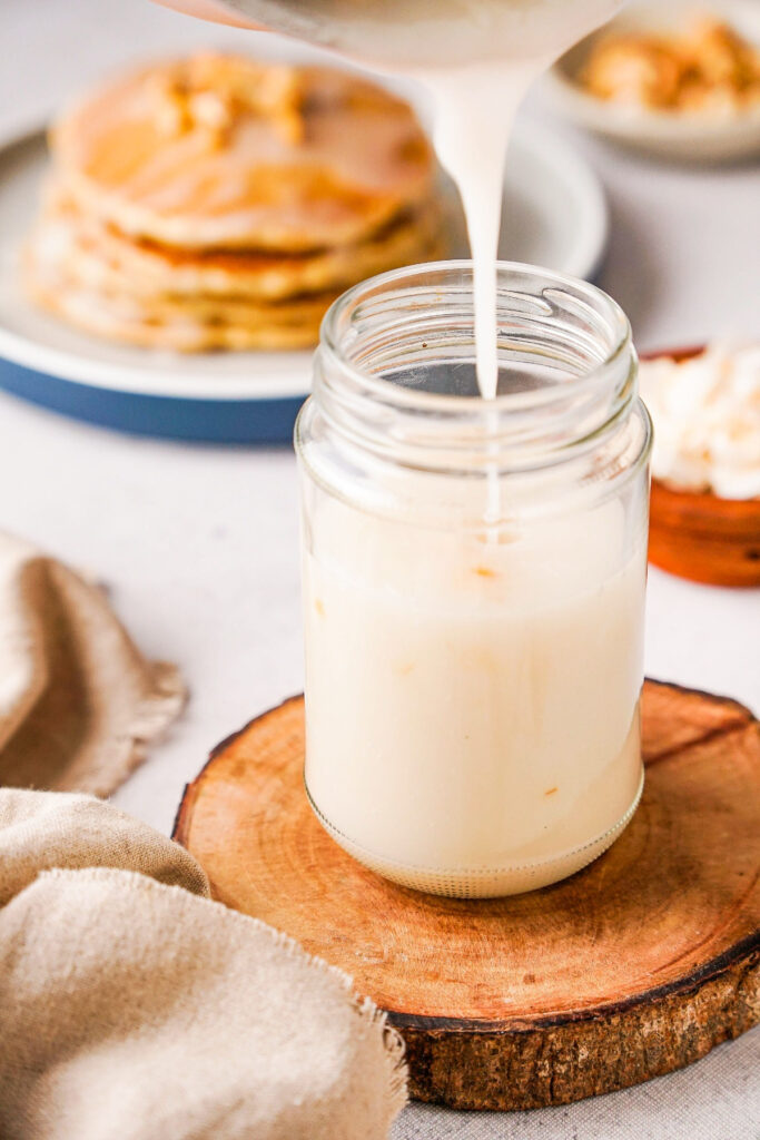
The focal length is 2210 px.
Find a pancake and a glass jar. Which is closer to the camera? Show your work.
Pancake: pixel (178, 313), depth ≈ 70.5 cm
Glass jar: pixel (474, 581), depth ≈ 43.3 cm
Depths: 43.3 < 70.5
Closer to the camera: glass jar
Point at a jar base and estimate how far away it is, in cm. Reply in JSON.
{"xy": [484, 874], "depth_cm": 46.0}
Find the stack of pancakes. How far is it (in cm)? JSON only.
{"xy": [229, 202], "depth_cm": 68.5}
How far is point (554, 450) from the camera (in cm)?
42.5
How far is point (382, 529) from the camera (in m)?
0.438
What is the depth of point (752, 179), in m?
0.836
